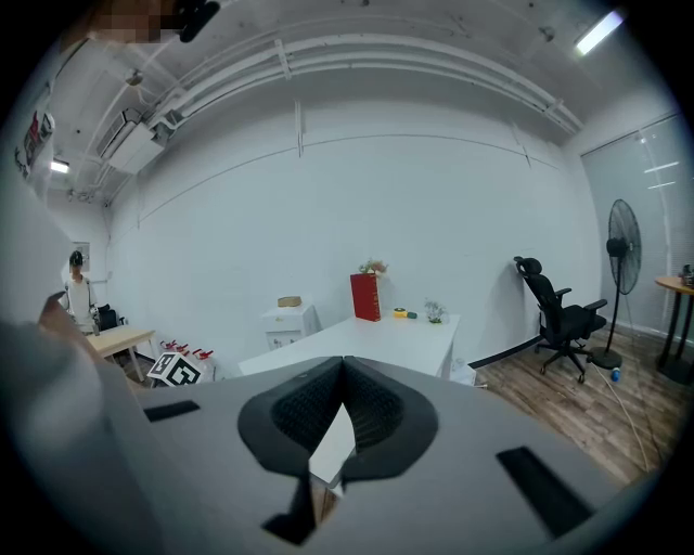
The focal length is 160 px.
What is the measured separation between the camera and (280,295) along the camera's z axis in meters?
1.290

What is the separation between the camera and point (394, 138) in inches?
46.75

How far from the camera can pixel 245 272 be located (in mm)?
1297

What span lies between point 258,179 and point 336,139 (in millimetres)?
789

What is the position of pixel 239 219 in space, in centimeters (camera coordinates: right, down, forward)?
(-95.7, -51.5, 128.1)

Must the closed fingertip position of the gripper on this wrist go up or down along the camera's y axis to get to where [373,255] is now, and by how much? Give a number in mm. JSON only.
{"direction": "up", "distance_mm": 218}

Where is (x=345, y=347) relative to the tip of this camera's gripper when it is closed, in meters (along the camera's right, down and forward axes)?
(0.006, 0.243, 0.547)

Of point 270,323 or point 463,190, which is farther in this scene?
point 463,190

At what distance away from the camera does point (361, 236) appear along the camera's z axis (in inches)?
48.79

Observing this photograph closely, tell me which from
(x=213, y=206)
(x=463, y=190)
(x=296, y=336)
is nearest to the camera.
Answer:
(x=296, y=336)

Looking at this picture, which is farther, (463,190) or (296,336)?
(463,190)

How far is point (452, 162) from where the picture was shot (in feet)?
3.837

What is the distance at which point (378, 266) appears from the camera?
1.025 metres

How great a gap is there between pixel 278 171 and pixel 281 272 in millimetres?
899

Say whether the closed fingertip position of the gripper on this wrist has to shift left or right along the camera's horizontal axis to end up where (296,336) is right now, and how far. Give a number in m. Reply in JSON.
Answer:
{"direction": "left", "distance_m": 0.304}

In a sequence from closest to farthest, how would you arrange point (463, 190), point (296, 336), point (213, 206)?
point (296, 336) → point (463, 190) → point (213, 206)

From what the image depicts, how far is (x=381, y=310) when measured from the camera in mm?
1125

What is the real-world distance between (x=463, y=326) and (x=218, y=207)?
252.9 centimetres

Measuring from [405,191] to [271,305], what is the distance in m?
1.452

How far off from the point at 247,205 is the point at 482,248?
6.933 feet

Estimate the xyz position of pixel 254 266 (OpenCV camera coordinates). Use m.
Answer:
(-0.777, -0.090, 1.291)

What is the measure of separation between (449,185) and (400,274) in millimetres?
915

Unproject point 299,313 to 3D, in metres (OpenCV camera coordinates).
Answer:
(-0.285, 0.232, 0.987)

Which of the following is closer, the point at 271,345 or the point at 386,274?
the point at 271,345

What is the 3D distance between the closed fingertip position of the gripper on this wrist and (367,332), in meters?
0.725

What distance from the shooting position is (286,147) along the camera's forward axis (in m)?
1.231

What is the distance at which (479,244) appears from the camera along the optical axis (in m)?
1.191
